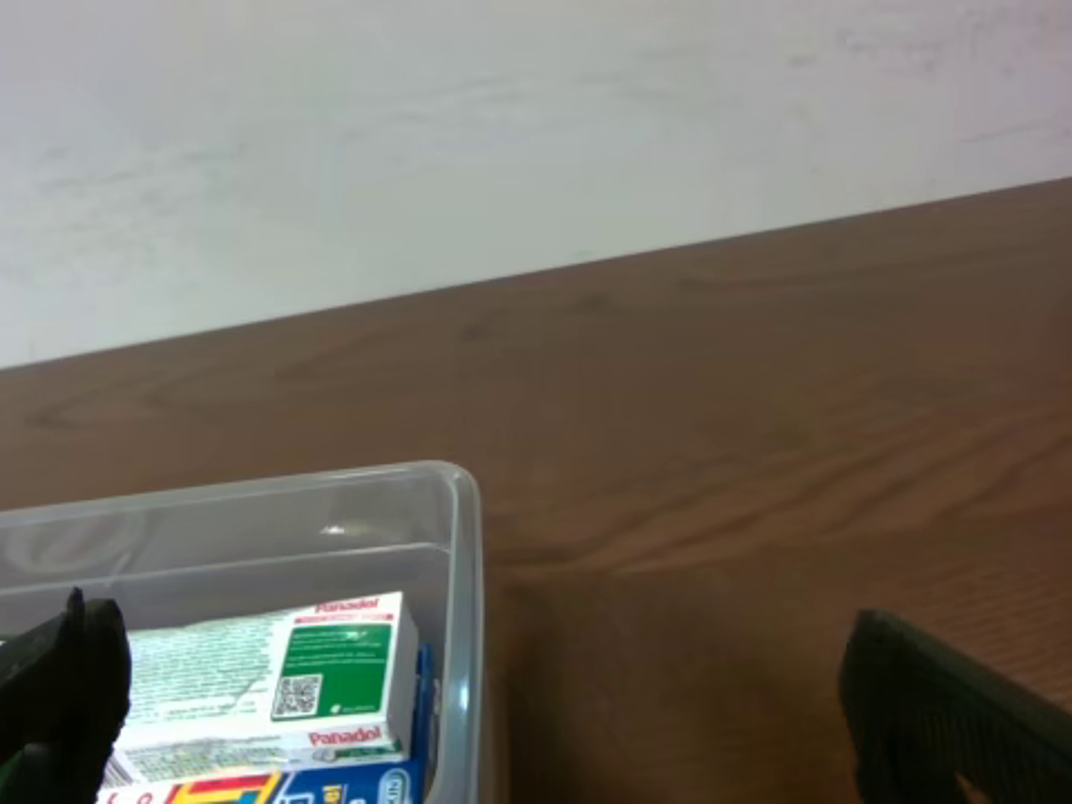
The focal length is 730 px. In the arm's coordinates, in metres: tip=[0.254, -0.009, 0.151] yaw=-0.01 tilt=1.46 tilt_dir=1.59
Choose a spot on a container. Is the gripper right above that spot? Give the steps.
Container: pixel (257, 546)
Where the gripper would land: below the image
Offset right in the image ≈ -0.103 m
Offset up in the image ≈ 0.136 m
Image right, in the arm's axes = (cos(yaw), sin(yaw)) = (cos(-0.01), sin(-0.01)) = (1.000, -0.010)
Image up, in the arm's axes = (-sin(yaw), cos(yaw)) = (0.010, 1.000)
Move = offset right × image right + offset up × image up = -0.103 × (1.000, -0.010) + 0.136 × (0.010, 1.000) = (-0.102, 0.137) m
New position = tip + move = (0.254, -0.009) + (-0.102, 0.137) = (0.152, 0.128) m
Length of the move = √((-0.102)² + 0.137²) = 0.171 m
Lined up (within 0.02 m)? 0.171 ≥ 0.02, so no
